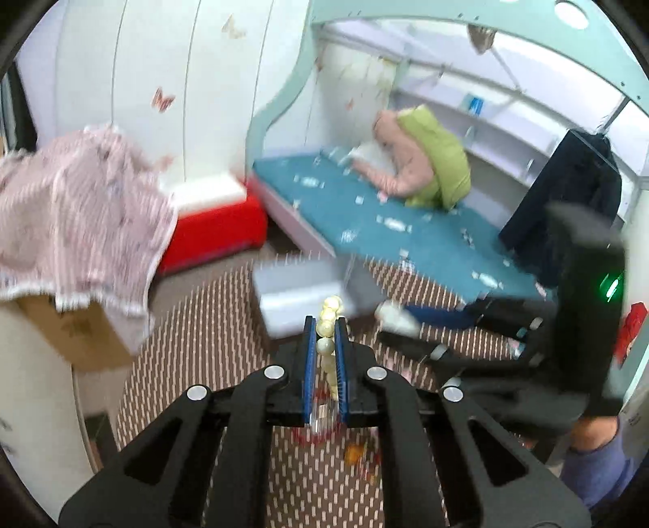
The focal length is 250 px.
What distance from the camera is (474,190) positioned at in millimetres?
1429

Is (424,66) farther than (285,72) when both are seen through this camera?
Yes

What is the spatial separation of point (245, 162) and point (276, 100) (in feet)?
1.377

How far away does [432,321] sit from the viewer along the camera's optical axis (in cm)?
17.3

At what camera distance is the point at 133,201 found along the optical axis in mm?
777

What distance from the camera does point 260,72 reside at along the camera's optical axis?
103.3 centimetres

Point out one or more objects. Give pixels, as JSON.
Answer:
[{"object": "cardboard box", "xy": [81, 341]}]

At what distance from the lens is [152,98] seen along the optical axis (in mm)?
789

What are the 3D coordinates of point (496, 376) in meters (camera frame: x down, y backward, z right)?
(0.059, -0.096, 0.089)

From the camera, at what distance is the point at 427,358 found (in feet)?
0.427

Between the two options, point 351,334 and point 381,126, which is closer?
point 351,334

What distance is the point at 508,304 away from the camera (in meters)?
0.148

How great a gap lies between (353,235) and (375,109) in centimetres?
128.7

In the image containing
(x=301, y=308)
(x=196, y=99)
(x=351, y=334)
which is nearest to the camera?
(x=351, y=334)

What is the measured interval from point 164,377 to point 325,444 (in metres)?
0.188

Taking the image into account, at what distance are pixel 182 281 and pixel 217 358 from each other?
109.7 centimetres

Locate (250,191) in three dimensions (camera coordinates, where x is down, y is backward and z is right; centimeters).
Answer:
(-41.3, -137.7, -43.5)

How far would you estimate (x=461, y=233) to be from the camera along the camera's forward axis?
1178 mm
